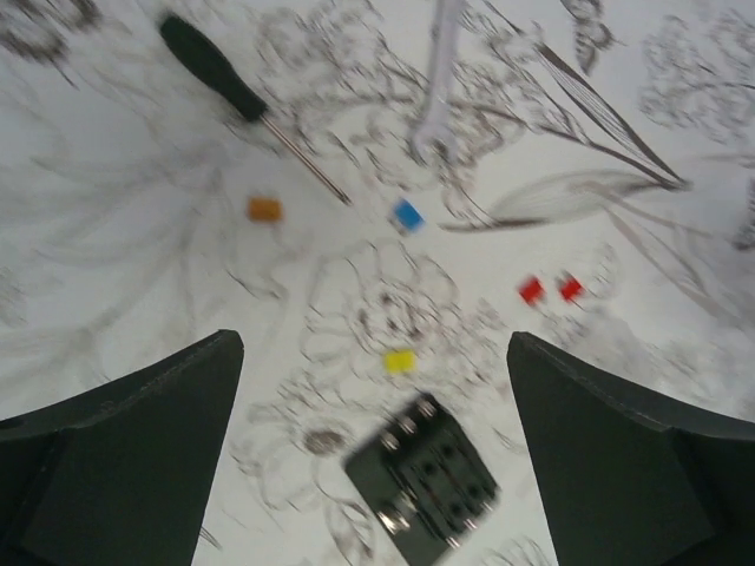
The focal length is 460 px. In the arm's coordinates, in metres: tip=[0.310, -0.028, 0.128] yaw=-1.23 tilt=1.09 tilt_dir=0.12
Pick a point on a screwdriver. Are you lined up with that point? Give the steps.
Screwdriver: pixel (197, 53)
Where the gripper would land if it went straight down: (283, 351)
Offset right in the image ≈ -0.058 m
Offset up in the image ≈ 0.167 m
Image right, in the arm's axes = (cos(yaw), sin(yaw)) = (cos(-1.23), sin(-1.23)) = (0.334, -0.942)
Image up, in the arm's axes = (-sin(yaw), cos(yaw)) = (0.942, 0.334)
Move = offset right × image right + offset up × image up = -0.058 × (0.334, -0.942) + 0.167 × (0.942, 0.334) = (0.138, 0.110) m
Goal = tip + move = (0.310, -0.028) + (0.138, 0.110) = (0.448, 0.082) m
Distance to move = √(0.138² + 0.110²) = 0.176 m
Lined up (within 0.02 m)? 0.176 ≥ 0.02, so no
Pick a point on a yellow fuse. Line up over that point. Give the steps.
Yellow fuse: pixel (399, 360)
Where the gripper would land if it went straight down: (283, 351)
Offset right in the image ≈ 0.072 m
Offset up in the image ≈ -0.004 m
Image right, in the arm's axes = (cos(yaw), sin(yaw)) = (cos(-1.23), sin(-1.23)) = (0.334, -0.942)
Image up, in the arm's axes = (-sin(yaw), cos(yaw)) = (0.942, 0.334)
Move = offset right × image right + offset up × image up = 0.072 × (0.334, -0.942) + (-0.004) × (0.942, 0.334) = (0.020, -0.069) m
Goal = tip + move = (0.310, -0.028) + (0.020, -0.069) = (0.330, -0.097) m
Distance to move = √(0.020² + (-0.069)²) = 0.072 m
Lined up before the move (within 0.02 m)? 0.072 ≥ 0.02, so no
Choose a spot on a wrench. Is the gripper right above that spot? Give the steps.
Wrench: pixel (433, 135)
Where the gripper would land if it went straight down: (283, 351)
Offset right in the image ≈ 0.099 m
Offset up in the image ≈ 0.152 m
Image right, in the arm's axes = (cos(yaw), sin(yaw)) = (cos(-1.23), sin(-1.23)) = (0.334, -0.942)
Image up, in the arm's axes = (-sin(yaw), cos(yaw)) = (0.942, 0.334)
Move = offset right × image right + offset up × image up = 0.099 × (0.334, -0.942) + 0.152 × (0.942, 0.334) = (0.176, -0.042) m
Goal = tip + move = (0.310, -0.028) + (0.176, -0.042) = (0.486, -0.070) m
Distance to move = √(0.176² + (-0.042)²) = 0.181 m
Lined up (within 0.02 m)? 0.181 ≥ 0.02, so no
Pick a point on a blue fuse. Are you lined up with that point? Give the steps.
Blue fuse: pixel (407, 221)
Where the gripper would land if it went straight down: (283, 351)
Offset right in the image ≈ 0.078 m
Offset up in the image ≈ 0.086 m
Image right, in the arm's axes = (cos(yaw), sin(yaw)) = (cos(-1.23), sin(-1.23)) = (0.334, -0.942)
Image up, in the arm's axes = (-sin(yaw), cos(yaw)) = (0.942, 0.334)
Move = offset right × image right + offset up × image up = 0.078 × (0.334, -0.942) + 0.086 × (0.942, 0.334) = (0.107, -0.045) m
Goal = tip + move = (0.310, -0.028) + (0.107, -0.045) = (0.417, -0.073) m
Distance to move = √(0.107² + (-0.045)²) = 0.116 m
Lined up (within 0.02 m)? 0.116 ≥ 0.02, so no
